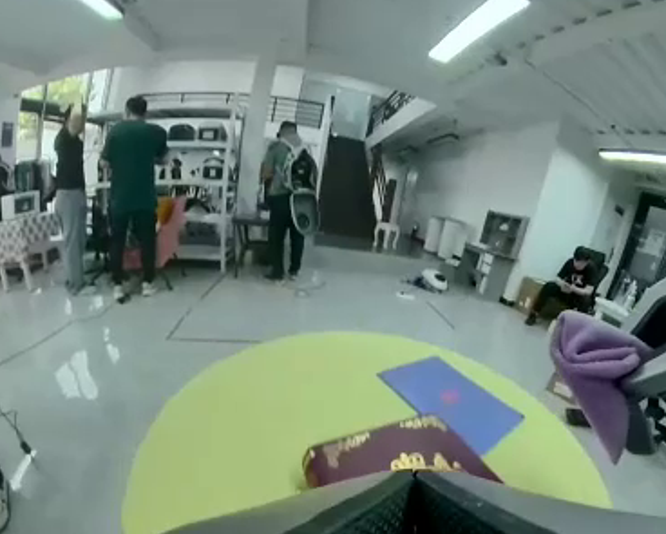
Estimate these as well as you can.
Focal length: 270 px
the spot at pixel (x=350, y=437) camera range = 0.25 meters
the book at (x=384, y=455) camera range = 0.23 meters
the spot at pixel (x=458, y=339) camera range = 2.45 meters
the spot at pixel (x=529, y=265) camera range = 3.68 meters
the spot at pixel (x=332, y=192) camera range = 5.88 meters
